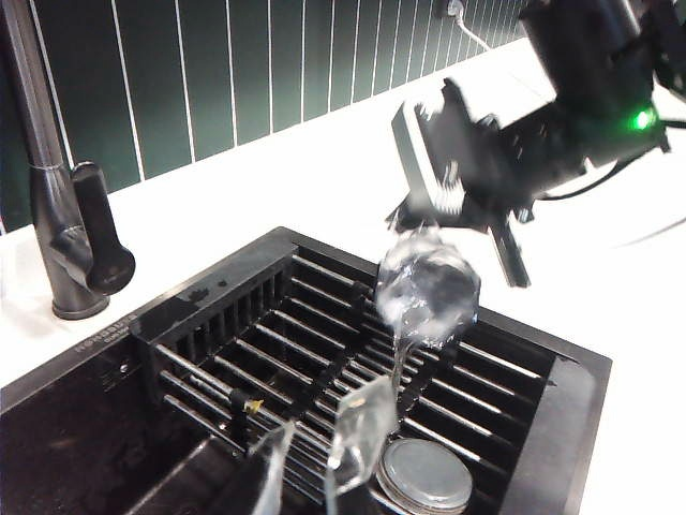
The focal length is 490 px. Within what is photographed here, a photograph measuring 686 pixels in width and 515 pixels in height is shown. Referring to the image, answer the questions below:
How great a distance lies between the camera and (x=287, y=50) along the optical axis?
2.280 feet

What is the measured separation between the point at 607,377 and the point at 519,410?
0.085 meters

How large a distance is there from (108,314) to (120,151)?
0.600 ft

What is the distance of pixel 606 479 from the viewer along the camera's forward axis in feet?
1.236

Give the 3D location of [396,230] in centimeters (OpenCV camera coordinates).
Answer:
(3.5, -2.3, 39.0)

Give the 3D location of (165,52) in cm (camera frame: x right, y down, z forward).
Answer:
(-20.1, -22.3, 52.8)

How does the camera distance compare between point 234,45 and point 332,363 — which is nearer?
point 332,363

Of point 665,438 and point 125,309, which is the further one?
point 125,309

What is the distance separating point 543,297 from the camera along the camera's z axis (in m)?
0.542

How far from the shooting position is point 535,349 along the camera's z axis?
465 mm

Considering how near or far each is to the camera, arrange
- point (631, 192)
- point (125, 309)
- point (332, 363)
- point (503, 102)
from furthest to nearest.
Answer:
point (503, 102) > point (631, 192) > point (332, 363) > point (125, 309)

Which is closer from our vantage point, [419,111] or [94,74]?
[419,111]

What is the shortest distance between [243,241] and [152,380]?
196 millimetres

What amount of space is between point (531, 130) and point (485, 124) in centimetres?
3.1

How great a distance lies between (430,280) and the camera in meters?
0.337

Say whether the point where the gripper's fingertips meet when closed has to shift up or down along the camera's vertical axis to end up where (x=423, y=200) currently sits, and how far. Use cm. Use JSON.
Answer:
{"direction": "up", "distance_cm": 7.3}

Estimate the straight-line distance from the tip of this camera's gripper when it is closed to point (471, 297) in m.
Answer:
0.262

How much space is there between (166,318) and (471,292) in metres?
0.275

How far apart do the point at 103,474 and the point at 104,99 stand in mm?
361

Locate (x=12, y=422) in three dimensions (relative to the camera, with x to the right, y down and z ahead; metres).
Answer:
(-0.249, 0.120, 0.356)

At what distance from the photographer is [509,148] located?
0.338 meters

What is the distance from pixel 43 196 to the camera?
1.262ft

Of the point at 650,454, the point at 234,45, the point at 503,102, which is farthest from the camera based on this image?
the point at 503,102

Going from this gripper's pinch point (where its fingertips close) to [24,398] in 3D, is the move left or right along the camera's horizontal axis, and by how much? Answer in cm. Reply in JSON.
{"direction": "left", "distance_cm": 23.3}

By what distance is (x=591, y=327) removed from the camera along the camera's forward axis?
0.509 meters

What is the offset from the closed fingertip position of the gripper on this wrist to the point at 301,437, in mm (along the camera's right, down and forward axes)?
(-30, 99, 281)

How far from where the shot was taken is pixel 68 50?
44.1 cm
